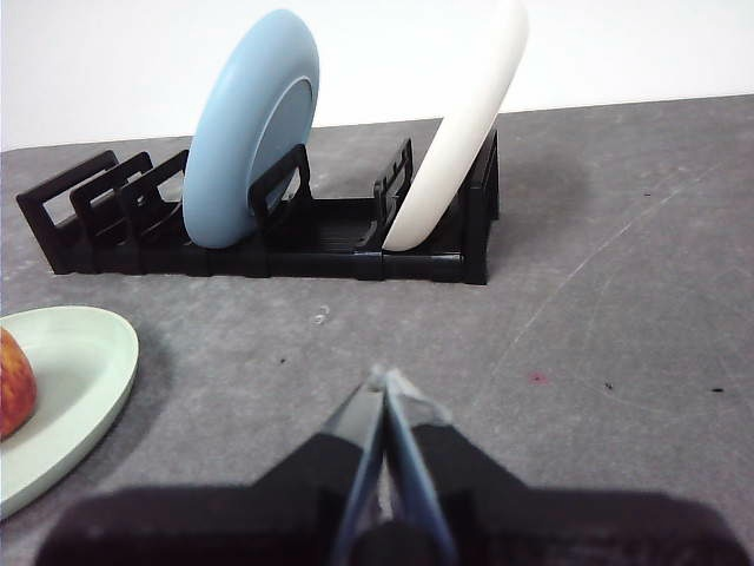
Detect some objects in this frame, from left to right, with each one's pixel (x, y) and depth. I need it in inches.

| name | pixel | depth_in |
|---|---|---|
| red apple | [18, 384] | 11.9 |
| white plate | [83, 360] | 14.6 |
| black dish rack | [103, 214] | 19.2 |
| blue plate | [262, 104] | 14.0 |
| white plate | [460, 136] | 11.9 |

